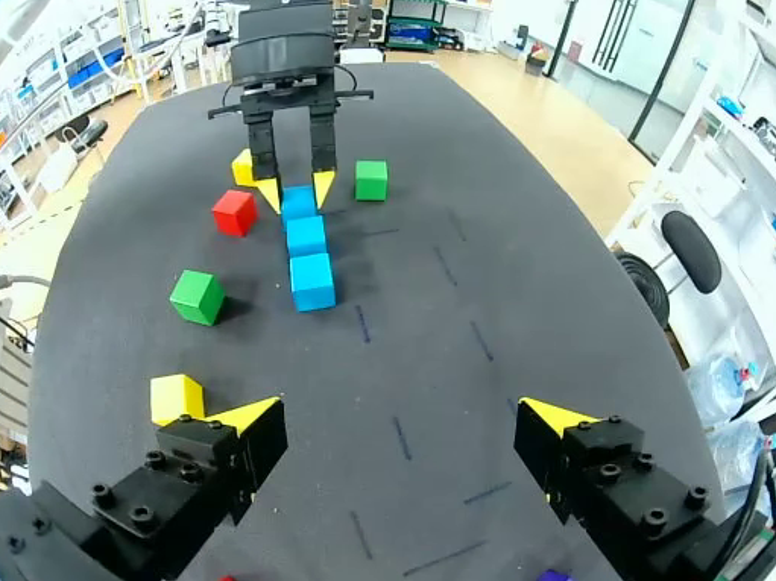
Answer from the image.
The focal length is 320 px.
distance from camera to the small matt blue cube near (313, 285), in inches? That's 8.5 in.
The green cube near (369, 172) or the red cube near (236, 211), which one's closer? The red cube is in front.
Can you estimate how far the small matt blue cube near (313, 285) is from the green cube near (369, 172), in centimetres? I get 14.1 cm.
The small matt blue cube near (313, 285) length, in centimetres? around 4.0 cm
